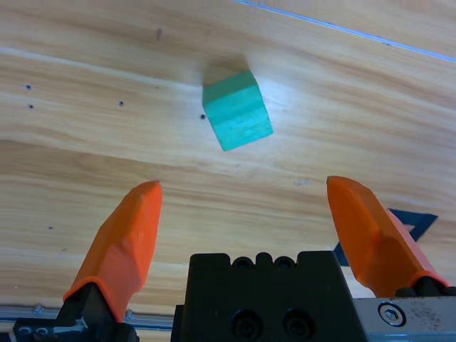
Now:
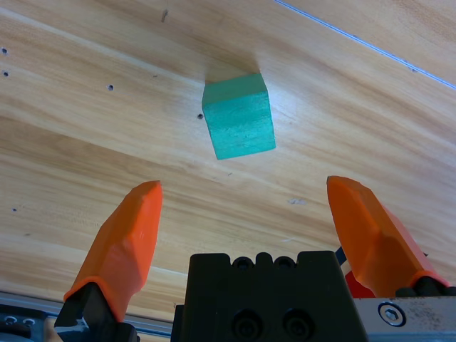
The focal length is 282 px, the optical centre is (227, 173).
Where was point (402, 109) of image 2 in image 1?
[384, 81]
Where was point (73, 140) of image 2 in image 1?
[94, 156]
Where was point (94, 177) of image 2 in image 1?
[116, 187]
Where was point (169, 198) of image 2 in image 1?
[186, 196]
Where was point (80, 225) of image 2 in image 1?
hidden
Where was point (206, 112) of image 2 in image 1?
[206, 111]
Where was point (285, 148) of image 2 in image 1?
[283, 133]
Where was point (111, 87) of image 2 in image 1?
[121, 103]
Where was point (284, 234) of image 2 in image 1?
[297, 215]
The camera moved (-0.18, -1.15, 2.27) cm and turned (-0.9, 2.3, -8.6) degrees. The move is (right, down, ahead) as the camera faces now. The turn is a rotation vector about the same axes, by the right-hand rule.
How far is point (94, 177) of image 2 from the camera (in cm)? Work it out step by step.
In image 1: (116, 187)
Lens distortion: small
Without the rotation = (116, 187) rotated by (0.9, -2.3, 8.6) degrees = (102, 165)
Disparity in y = 165 - 177 = -12 px
Pixels from centre = 165 - 173 = -8 px
Depth = (focal length * move down - pixels from centre * move ahead) / disparity = (282 * (-1.15) - (-8) * 2.27) / (-12) = (-324.3 - (-18.16)) / (-12) = -306.14 / (-12) = 25.5 cm
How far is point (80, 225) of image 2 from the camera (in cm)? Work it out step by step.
In image 1: hidden, so can't triangulate
Estimated depth ~ 28.0 cm
